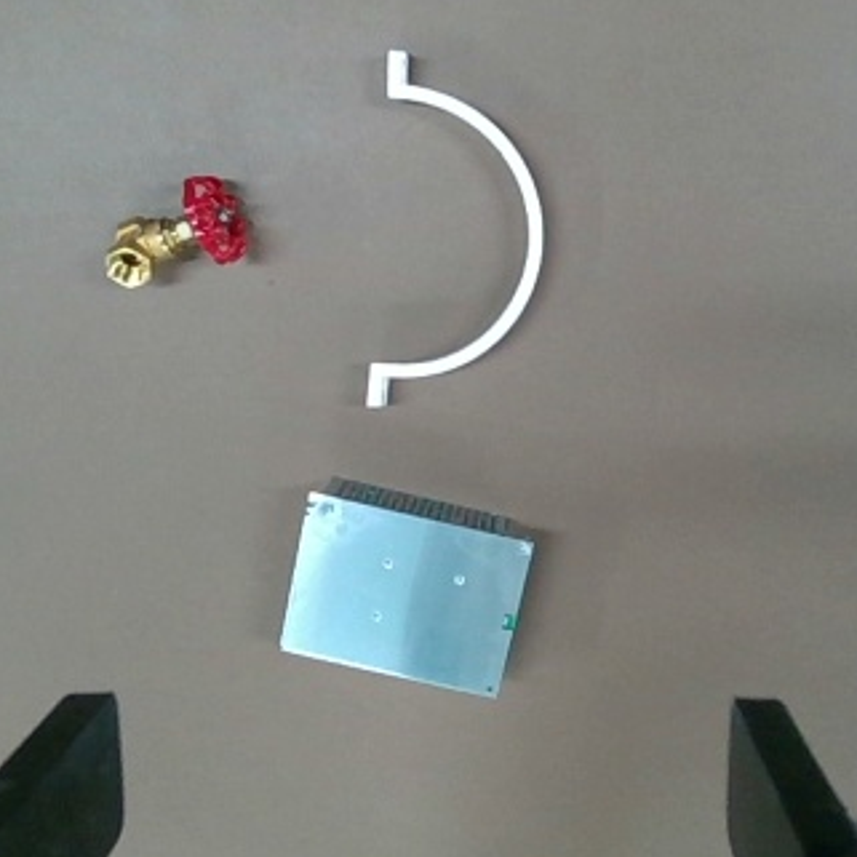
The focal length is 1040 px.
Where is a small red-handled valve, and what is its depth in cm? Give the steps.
Pixel: (209, 230)
Opposite edges: (113, 245), (240, 212)
Size in pixels = √((240 − 113)² + (245 − 212)²) = 131 px
Actual size ≈ 7.3 cm
Distance from the camera = focal length × actual size / size in pixels = 1040 × 7.3 / 131 = 58.0 cm
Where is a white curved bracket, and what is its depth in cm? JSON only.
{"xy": [383, 372], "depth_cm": 58.7}
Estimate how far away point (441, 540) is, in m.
0.586
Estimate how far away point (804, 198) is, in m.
0.584
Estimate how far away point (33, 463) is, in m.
0.627
